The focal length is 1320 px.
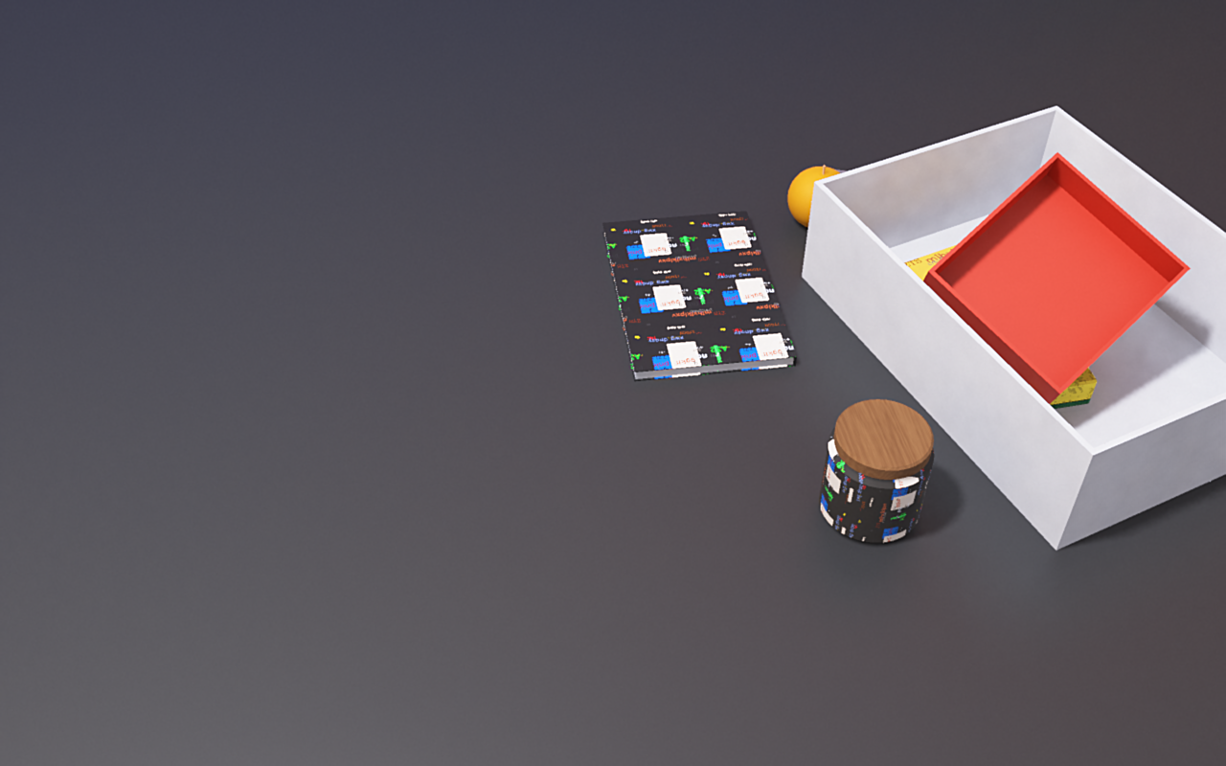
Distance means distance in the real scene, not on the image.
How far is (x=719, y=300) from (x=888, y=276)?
182mm

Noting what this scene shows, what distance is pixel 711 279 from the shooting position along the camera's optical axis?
4.413 feet

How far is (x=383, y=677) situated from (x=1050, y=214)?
74.3cm

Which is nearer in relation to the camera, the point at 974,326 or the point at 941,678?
the point at 941,678

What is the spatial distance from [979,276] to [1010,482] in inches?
8.13

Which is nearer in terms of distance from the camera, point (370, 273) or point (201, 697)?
point (201, 697)

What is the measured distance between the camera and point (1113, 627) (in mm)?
1059

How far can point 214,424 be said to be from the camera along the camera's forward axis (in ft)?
3.990

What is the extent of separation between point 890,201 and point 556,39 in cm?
56.7

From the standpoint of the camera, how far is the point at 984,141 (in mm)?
1353

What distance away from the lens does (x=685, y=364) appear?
4.120 feet

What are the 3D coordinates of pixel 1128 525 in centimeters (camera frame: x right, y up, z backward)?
(44.4, -12.2, -113.4)

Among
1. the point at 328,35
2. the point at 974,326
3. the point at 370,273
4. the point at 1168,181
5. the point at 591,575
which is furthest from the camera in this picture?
the point at 328,35

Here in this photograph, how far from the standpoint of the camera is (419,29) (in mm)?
1721

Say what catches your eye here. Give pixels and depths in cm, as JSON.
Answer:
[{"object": "jar", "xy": [876, 470], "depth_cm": 105.6}]

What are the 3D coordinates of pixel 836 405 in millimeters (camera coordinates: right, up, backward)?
(210, -21, -1235)

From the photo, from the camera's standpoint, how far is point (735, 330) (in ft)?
4.231

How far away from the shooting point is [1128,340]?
4.251ft
